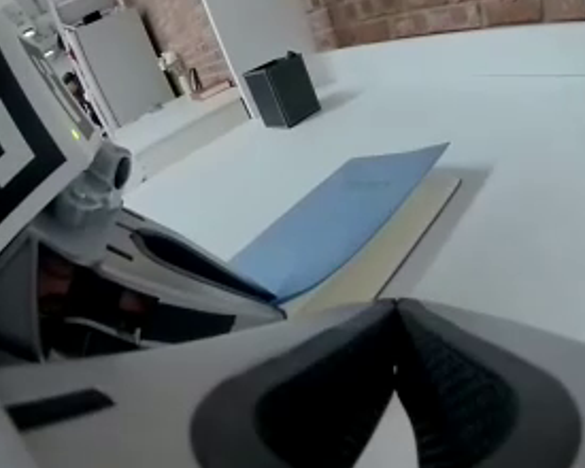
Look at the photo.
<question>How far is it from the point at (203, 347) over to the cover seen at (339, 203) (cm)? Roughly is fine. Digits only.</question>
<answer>25</answer>
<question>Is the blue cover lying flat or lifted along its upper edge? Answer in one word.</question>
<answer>Lifted</answer>
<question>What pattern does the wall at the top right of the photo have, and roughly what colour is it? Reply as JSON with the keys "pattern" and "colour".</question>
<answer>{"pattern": "brick", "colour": "reddish-brown"}</answer>
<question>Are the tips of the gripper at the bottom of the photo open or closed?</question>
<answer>The gripper is closed, with its tips touching.</answer>
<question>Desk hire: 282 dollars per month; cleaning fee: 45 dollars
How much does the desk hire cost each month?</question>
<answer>282 dollars</answer>
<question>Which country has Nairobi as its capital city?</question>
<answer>Kenya</answer>
